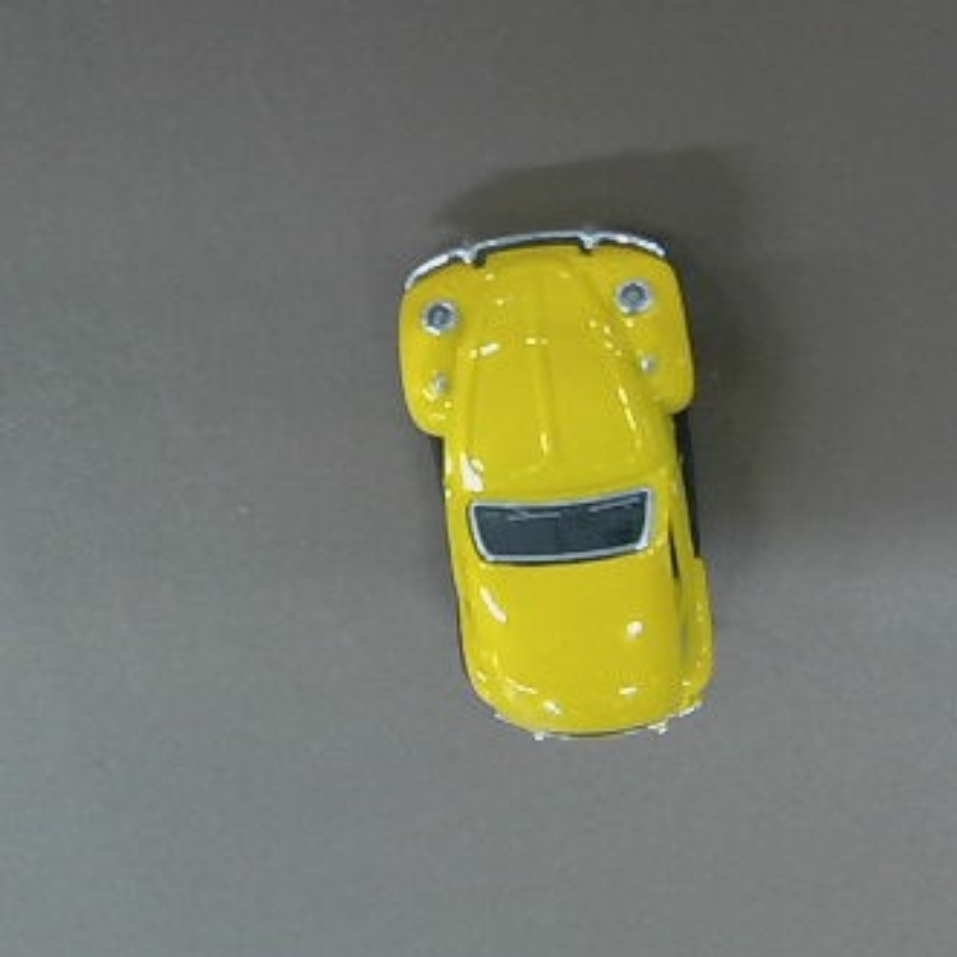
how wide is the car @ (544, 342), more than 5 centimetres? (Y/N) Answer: N
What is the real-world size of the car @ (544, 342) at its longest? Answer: 8.8 centimetres.
